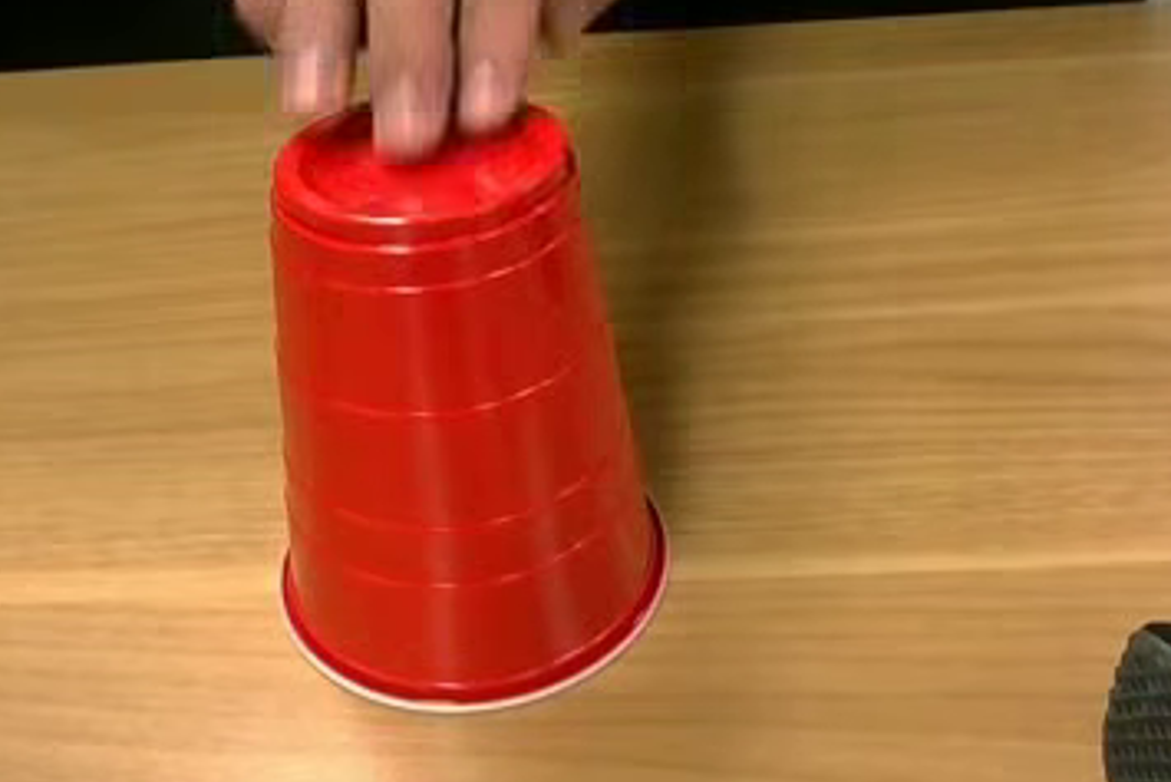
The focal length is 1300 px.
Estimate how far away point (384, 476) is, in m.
0.264
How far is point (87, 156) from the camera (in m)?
0.546
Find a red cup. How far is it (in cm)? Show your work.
Location: (479, 542)
Opposite edges: (459, 139), (479, 707)
Apparent span = √((479 - 459)² + (707 - 139)²) = 568 px
Real span ≈ 12.4 cm
Depth = focal length × real span / apparent span = 1300 × 12.4 / 568 = 28.4 cm
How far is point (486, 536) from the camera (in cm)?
26.8
